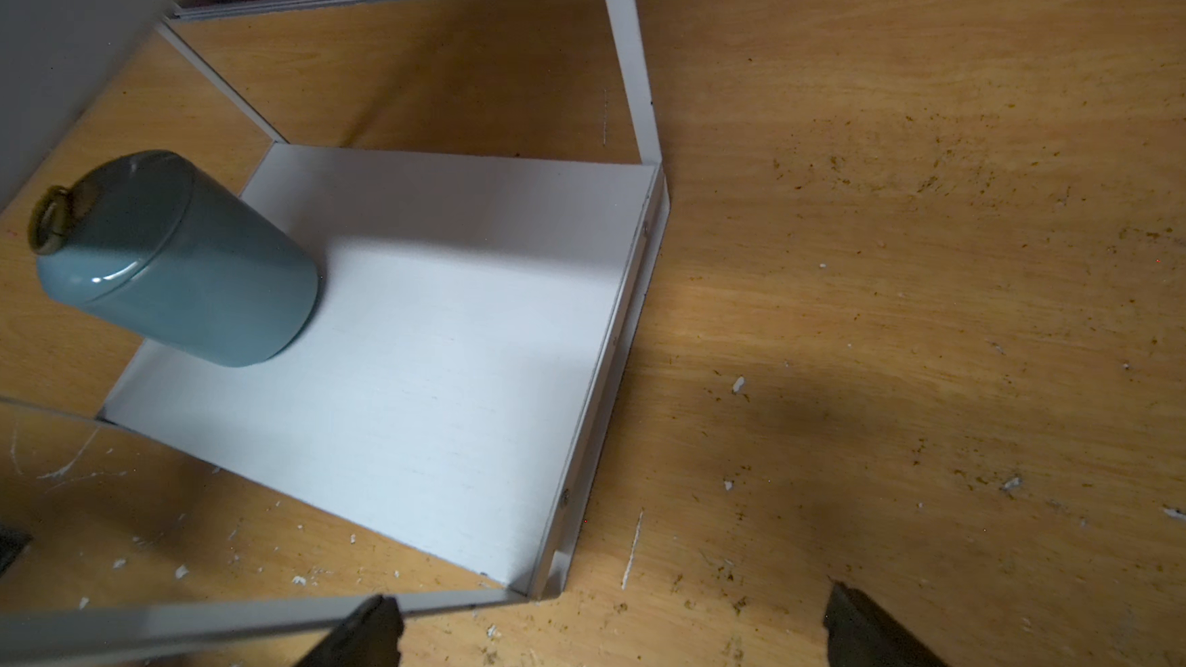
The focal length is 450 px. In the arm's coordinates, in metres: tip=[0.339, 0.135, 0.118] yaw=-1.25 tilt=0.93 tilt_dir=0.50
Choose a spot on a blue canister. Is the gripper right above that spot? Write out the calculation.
Blue canister: at (158, 253)
Spot straight below the gripper: (664, 607)
Offset right in the picture ≈ -0.186 m
Offset up in the picture ≈ 0.118 m
Picture right, in the arm's axes = (cos(yaw), sin(yaw)) = (cos(-1.25), sin(-1.25)) = (0.315, -0.949)
Picture up, in the arm's axes = (-sin(yaw), cos(yaw)) = (0.949, 0.315)
Move = offset right × picture right + offset up × picture up = -0.186 × (0.315, -0.949) + 0.118 × (0.949, 0.315) = (0.053, 0.214) m
Target = tip + move = (0.339, 0.135) + (0.053, 0.214) = (0.392, 0.349) m
Distance to move = √(0.053² + 0.214²) = 0.220 m
Lined up (within 0.02 m)? 0.220 ≥ 0.02, so no
